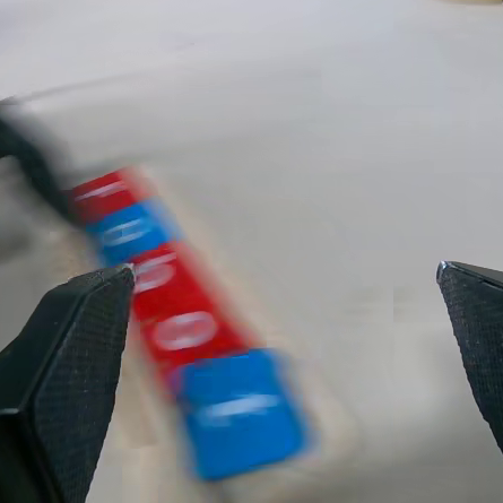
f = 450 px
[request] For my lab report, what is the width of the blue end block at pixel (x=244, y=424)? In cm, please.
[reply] My estimate is 3.3 cm.
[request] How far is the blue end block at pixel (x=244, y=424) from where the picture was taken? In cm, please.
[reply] The camera is 13.2 cm from the blue end block at pixel (x=244, y=424).
